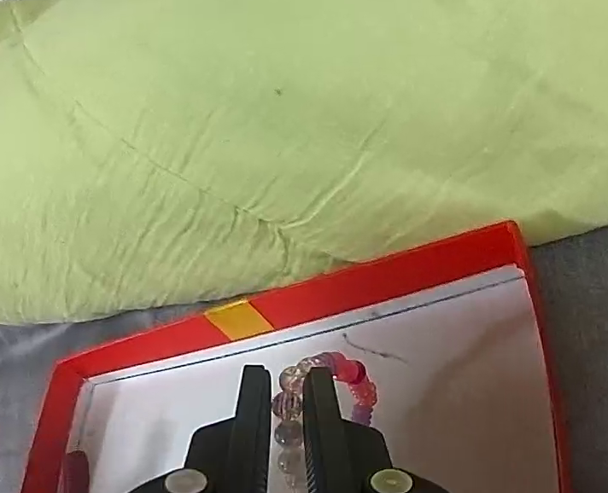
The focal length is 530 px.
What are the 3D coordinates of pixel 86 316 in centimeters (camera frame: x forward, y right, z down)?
(30.2, -13.3, 4.3)

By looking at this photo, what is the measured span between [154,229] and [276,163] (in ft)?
0.23

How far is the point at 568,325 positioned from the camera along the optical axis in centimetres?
16.3

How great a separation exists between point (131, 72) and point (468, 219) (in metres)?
0.14

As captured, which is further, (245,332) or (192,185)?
(245,332)

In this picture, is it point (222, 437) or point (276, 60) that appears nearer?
point (222, 437)

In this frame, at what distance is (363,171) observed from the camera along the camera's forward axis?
7.34 inches

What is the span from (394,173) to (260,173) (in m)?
0.05

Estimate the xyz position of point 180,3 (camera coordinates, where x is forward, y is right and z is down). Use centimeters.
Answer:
(19.6, -5.0, -10.0)

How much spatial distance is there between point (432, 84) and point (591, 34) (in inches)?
2.15

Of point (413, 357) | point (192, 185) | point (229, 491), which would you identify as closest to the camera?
point (229, 491)

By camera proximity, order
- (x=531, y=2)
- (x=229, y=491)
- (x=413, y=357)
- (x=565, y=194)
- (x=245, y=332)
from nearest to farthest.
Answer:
(x=229, y=491) < (x=531, y=2) < (x=565, y=194) < (x=413, y=357) < (x=245, y=332)

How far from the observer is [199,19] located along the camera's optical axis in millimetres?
189

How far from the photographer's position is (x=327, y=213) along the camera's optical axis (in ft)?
0.66

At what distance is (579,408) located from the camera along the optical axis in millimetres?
144

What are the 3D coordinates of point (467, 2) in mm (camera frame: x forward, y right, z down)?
(147, 52, -77)

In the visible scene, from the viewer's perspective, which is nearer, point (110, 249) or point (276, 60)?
point (276, 60)

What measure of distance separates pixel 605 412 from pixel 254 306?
0.465 feet

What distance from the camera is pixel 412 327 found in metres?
0.19

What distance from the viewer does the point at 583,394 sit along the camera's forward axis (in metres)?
0.15

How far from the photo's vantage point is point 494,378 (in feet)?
0.54

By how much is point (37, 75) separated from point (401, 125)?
0.18m

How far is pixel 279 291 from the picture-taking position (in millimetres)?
208
